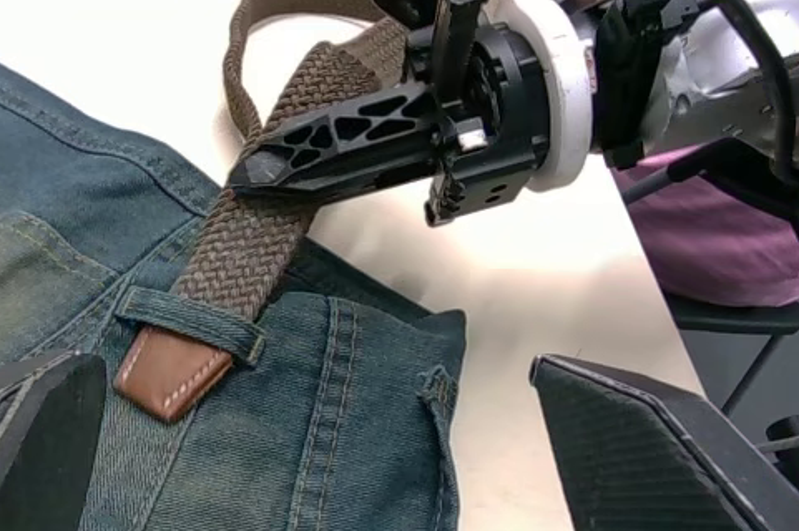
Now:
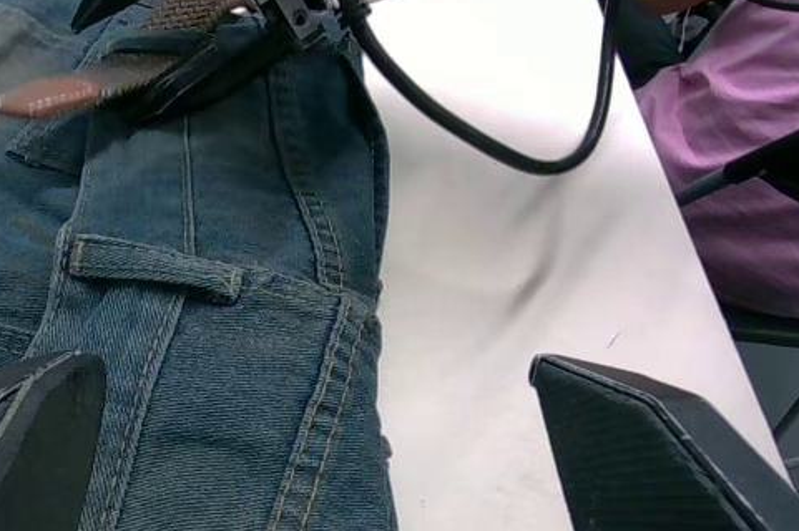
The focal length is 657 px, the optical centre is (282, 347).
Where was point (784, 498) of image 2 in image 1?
on the gripper
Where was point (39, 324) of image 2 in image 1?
hidden
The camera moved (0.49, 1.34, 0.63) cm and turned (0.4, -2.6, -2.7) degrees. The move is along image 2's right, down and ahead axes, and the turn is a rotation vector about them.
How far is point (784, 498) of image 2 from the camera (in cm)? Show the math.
Same point in image 1: it moves with the camera, so can't triangulate
Depth ≈ 6.2 cm
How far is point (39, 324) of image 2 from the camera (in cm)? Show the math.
Same point in image 1: hidden, so can't triangulate
Depth ≈ 18.9 cm
